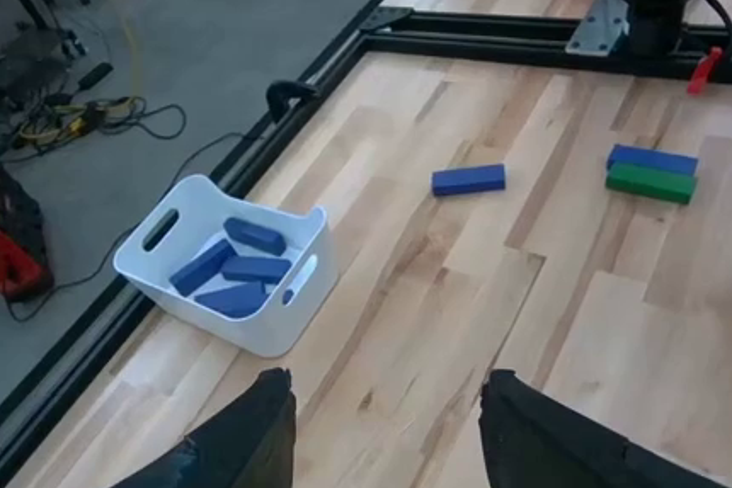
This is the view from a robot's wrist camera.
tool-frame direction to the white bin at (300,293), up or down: down
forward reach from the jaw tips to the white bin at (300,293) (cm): 37.8
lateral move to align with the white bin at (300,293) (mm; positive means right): -46
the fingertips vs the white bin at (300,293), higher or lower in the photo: lower
